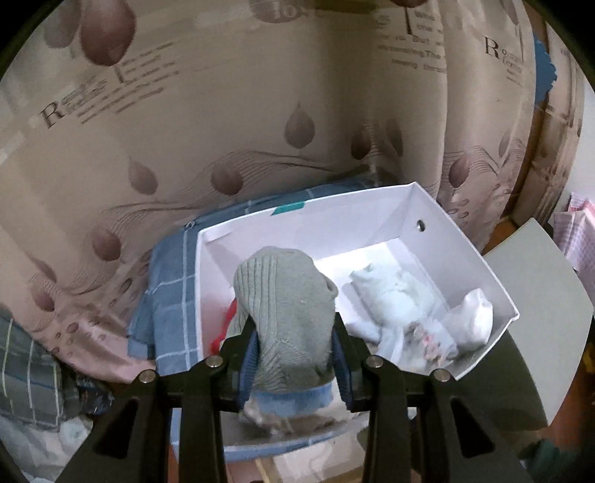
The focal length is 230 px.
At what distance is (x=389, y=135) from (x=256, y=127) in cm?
22.2

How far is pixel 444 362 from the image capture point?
15.9 centimetres

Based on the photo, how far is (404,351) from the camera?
0.189 m

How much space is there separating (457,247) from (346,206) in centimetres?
15.0

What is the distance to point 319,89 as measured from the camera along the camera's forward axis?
289mm

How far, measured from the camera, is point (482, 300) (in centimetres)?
17.5

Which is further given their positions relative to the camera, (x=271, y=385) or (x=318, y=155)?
(x=318, y=155)

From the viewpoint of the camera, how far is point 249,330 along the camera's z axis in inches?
3.75

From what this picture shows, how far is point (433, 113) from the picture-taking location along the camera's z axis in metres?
0.201

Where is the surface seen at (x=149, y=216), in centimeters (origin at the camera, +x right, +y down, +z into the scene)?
(-29.2, -7.9, 39.2)

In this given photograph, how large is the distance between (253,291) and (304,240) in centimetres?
20.3

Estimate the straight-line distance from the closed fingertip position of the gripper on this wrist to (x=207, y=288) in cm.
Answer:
12.6

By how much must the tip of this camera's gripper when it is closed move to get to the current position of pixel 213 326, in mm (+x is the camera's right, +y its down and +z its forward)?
(-75, 32, 69)

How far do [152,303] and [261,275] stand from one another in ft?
1.041

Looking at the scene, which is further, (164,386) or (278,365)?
(278,365)

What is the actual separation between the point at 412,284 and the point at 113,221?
515mm

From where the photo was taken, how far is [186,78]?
219mm

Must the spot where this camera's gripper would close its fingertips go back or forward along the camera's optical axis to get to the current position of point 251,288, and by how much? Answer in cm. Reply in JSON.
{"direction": "back", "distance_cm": 2.5}

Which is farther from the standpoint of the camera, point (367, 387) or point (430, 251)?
point (430, 251)

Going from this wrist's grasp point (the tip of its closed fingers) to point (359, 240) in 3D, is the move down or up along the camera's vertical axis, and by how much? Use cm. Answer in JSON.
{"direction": "up", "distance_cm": 5.7}

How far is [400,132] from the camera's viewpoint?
0.277 m

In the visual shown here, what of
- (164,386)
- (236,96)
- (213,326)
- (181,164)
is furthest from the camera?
(181,164)

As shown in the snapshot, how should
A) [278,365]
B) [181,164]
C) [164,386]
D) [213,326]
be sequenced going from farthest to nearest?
[181,164]
[213,326]
[278,365]
[164,386]

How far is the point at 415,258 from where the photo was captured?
1.066 feet

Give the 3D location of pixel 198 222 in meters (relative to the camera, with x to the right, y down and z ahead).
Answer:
(-0.192, -0.067, 0.430)

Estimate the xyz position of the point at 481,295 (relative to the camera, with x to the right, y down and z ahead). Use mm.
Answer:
(199, 42, 180)

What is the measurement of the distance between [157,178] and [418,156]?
1.406ft
